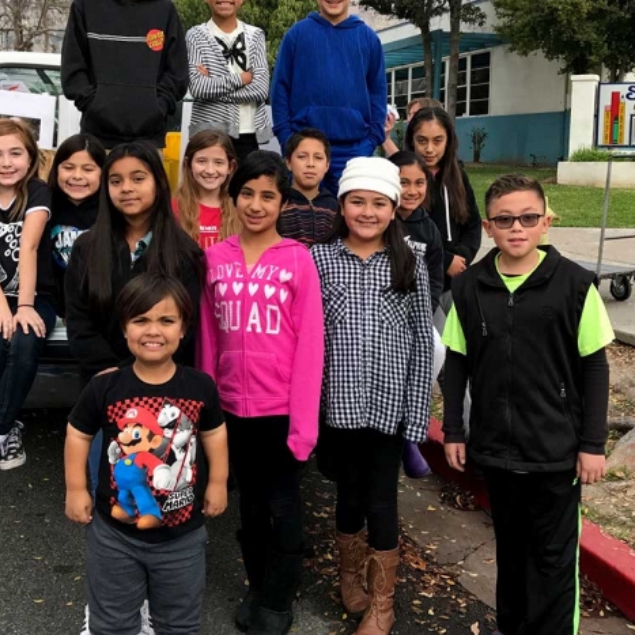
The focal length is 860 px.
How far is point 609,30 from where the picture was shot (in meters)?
21.1

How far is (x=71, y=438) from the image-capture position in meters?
2.50

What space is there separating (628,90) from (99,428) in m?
7.77

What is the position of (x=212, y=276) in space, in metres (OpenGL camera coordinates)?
(-0.35, 0.14, -2.85)

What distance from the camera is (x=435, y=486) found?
431 cm

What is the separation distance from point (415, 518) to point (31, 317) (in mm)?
1904

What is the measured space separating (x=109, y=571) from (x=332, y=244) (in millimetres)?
1289

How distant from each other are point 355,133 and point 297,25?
0.63 metres

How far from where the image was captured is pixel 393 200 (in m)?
2.89

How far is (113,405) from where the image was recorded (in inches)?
98.2

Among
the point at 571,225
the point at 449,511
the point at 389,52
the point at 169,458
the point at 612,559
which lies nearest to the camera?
the point at 169,458

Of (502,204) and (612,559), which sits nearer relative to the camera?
(502,204)

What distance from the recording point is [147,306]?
2481mm

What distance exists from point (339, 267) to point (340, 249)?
0.07 meters

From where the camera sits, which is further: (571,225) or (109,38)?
(571,225)

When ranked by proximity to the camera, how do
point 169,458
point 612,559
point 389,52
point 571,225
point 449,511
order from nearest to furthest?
point 169,458 → point 612,559 → point 449,511 → point 571,225 → point 389,52

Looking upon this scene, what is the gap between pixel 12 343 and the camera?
3.26 metres

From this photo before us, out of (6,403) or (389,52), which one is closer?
(6,403)

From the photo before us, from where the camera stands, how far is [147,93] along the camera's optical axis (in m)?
4.05

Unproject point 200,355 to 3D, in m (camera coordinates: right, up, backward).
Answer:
(-0.39, -0.13, -2.88)

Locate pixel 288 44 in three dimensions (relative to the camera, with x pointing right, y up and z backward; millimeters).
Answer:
(-143, 1368, -4310)

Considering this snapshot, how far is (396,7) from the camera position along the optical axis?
23.5m

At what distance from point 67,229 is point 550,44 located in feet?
68.0
